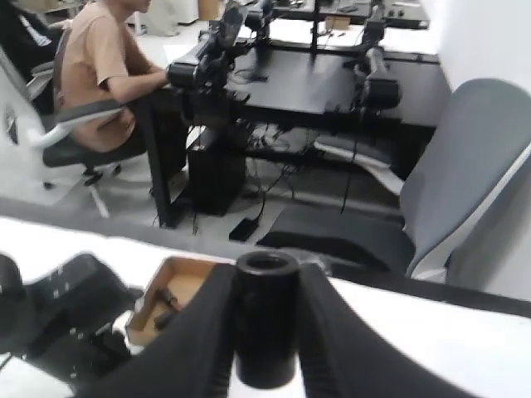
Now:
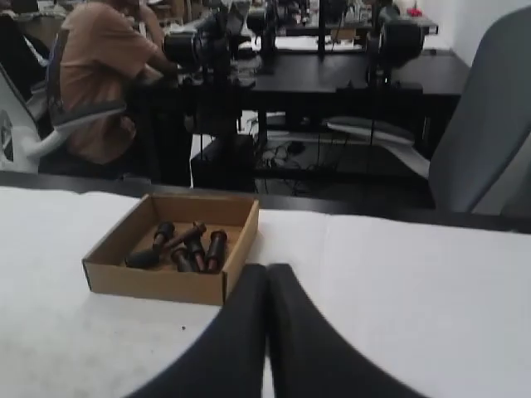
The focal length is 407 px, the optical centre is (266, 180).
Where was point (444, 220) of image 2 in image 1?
[393, 285]
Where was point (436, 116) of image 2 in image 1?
[410, 142]
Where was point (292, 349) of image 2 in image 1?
on the gripper
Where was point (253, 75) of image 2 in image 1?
[247, 80]
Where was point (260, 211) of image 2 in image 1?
hidden
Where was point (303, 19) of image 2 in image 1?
[298, 1]
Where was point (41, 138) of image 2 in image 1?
[45, 129]
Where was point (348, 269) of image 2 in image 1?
hidden
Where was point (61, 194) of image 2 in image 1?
[91, 239]
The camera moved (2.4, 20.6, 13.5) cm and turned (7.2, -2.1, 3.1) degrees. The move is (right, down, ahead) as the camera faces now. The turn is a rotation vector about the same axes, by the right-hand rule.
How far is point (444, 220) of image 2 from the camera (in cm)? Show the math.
Same point in image 1: (393, 285)
Lens distortion: small
With the camera's turn undone = (393, 285) rotated by (-7.2, 2.1, -3.1) degrees = (422, 335)
Parallax in y = 335 - 220 = 115 px
Pixels from centre = 335 - 180 = 155 px
Depth = (focal length * move down - pixels from centre * move ahead) / parallax = (407 * 20.6 - 155 * 13.5) / 115 = (8384.2 - 2092.5) / 115 = 6291.7 / 115 = 54.7 cm
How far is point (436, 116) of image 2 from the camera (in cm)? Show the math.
Same point in image 1: (410, 142)
Lens distortion: small
With the camera's turn undone = (410, 142) rotated by (-7.2, 2.1, -3.1) degrees = (425, 185)
Parallax in y = 185 - 116 = 69 px
Pixels from centre = 185 - 180 = 5 px
Depth = (focal length * move down - pixels from centre * move ahead) / parallax = (407 * 20.6 - 5 * 13.5) / 69 = (8384.2 - 67.5) / 69 = 8316.7 / 69 = 120.5 cm
